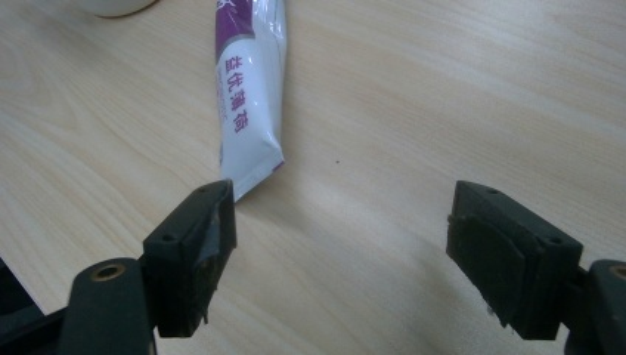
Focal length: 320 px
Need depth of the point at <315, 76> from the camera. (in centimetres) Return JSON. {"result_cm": 17.2}
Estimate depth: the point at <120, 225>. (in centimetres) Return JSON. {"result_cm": 14.7}
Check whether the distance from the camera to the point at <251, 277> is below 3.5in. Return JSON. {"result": false}
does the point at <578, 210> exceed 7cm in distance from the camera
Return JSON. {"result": true}
